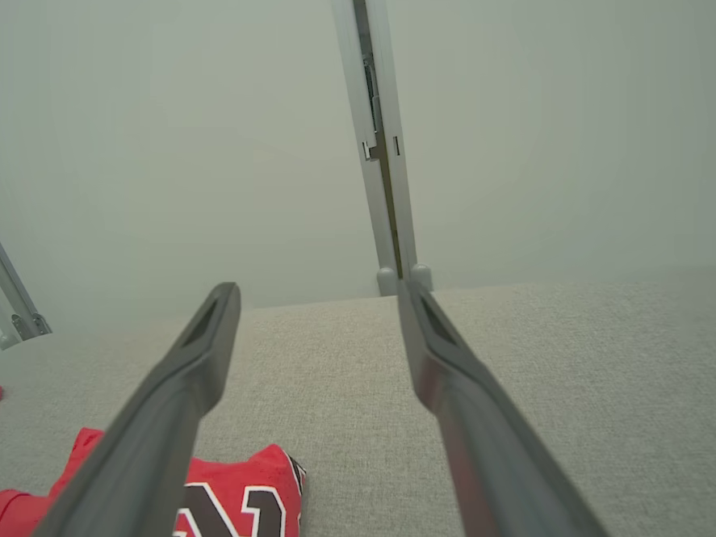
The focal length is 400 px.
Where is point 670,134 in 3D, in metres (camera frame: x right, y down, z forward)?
(0.505, -0.218, 0.697)

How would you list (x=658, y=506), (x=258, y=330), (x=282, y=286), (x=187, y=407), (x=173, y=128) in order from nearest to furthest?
(x=187, y=407)
(x=658, y=506)
(x=258, y=330)
(x=173, y=128)
(x=282, y=286)

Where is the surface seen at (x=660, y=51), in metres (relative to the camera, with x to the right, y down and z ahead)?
(0.463, -0.333, 0.648)

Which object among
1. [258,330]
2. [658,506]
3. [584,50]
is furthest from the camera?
[584,50]

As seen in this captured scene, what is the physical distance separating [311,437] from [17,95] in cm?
99.3

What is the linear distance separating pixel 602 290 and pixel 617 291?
0.039ft

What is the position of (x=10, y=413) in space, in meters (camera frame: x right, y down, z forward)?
(-0.373, 0.158, 0.379)

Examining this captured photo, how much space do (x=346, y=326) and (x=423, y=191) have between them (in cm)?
42.7

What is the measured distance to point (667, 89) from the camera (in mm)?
670

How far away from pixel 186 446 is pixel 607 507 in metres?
0.247

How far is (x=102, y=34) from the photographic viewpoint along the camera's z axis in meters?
0.706

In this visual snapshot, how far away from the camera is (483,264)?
0.829 metres

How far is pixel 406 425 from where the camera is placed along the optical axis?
294mm

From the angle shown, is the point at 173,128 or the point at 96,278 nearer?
the point at 173,128

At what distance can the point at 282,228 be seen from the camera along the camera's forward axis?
0.844m

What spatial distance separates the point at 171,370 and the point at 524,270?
829mm

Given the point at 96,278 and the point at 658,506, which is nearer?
the point at 658,506

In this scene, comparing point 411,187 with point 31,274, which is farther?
point 31,274

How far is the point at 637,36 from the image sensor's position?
2.112 ft

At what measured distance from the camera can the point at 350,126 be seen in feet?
2.452

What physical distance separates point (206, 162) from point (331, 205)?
0.911ft

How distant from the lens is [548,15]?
2.110 feet

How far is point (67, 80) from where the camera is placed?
0.747 meters
